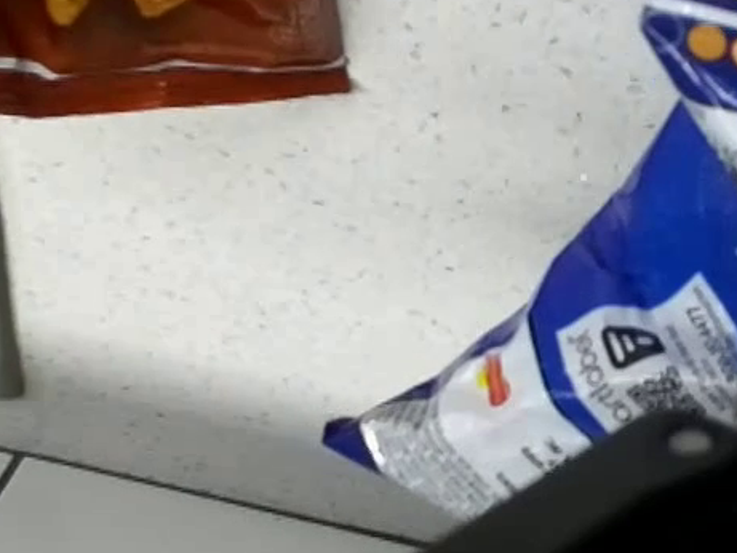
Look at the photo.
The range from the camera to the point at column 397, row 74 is 338mm.
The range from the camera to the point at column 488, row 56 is 324mm.
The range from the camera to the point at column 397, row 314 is 408mm.
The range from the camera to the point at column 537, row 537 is 103mm.
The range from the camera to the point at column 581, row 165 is 341mm.
